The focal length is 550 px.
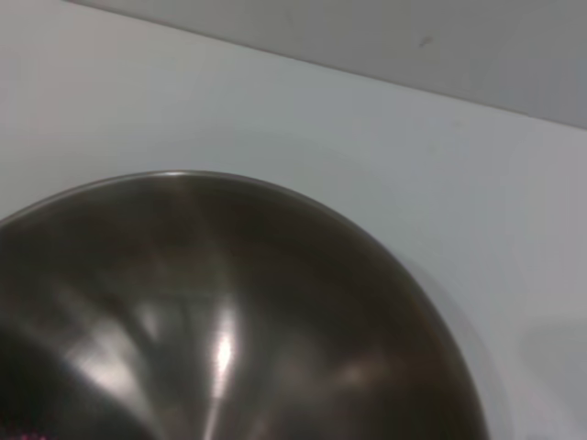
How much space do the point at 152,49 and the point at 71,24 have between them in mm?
60

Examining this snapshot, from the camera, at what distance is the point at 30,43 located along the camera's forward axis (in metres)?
0.351

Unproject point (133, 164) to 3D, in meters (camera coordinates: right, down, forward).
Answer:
(-0.087, -0.030, 0.292)

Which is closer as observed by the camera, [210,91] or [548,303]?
[548,303]

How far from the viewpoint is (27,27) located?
1.179 feet

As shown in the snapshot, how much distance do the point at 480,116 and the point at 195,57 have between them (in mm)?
174

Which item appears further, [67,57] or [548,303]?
[67,57]

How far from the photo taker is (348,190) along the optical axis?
0.937 feet

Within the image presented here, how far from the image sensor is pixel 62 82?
1.090 feet

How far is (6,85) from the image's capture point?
33.2 centimetres

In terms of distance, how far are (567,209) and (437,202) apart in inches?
2.49

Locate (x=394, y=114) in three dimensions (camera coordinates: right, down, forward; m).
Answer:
(0.054, -0.061, 0.316)

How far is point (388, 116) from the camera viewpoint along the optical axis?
12.38 inches

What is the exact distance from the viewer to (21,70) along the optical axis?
33.9cm

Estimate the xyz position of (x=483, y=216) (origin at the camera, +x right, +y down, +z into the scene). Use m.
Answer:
(0.091, -0.002, 0.277)

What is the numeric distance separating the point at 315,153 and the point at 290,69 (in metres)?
0.070

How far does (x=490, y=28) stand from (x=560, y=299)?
14.1 centimetres

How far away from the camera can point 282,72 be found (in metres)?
0.338

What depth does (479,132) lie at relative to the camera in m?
0.306

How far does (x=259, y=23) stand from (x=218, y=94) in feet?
0.166
